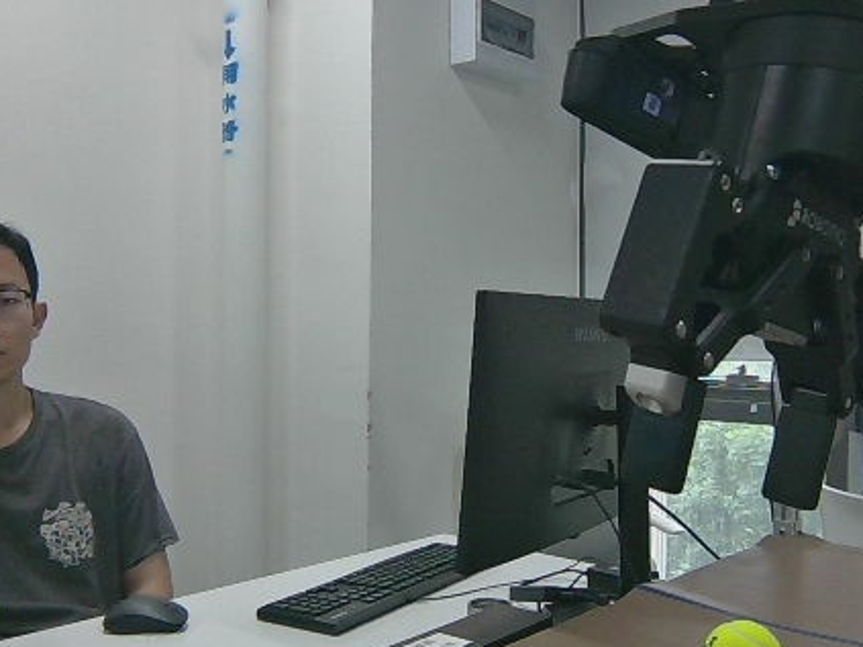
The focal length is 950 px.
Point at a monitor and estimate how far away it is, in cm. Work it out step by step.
Pixel: (541, 468)
Opposite edges: (536, 550), (553, 296)
Apparent size = sqrt((553 - 536)^2 + (550 - 296)^2) = 255 px
Physical size: about 31.7 cm
Depth = focal length * physical size / apparent size = 950 * 31.7 / 255 = 118.1 cm
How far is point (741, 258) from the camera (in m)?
0.32
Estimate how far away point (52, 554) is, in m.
1.45
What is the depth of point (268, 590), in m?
1.44
